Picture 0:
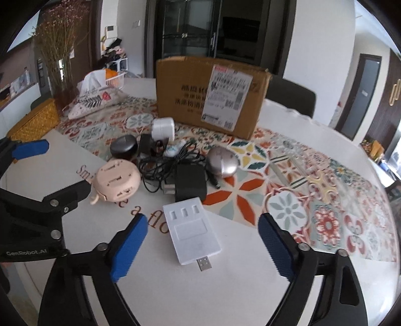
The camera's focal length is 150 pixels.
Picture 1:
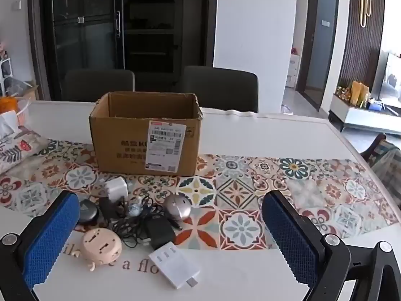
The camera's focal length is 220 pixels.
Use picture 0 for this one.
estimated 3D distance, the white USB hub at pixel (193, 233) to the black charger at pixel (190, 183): 64 mm
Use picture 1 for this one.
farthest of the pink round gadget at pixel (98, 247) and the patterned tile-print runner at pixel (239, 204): the patterned tile-print runner
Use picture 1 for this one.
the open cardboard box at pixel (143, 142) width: 238 mm
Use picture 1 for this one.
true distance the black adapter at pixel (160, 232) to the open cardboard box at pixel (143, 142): 194 mm
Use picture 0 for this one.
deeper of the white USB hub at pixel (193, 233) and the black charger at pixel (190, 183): the black charger
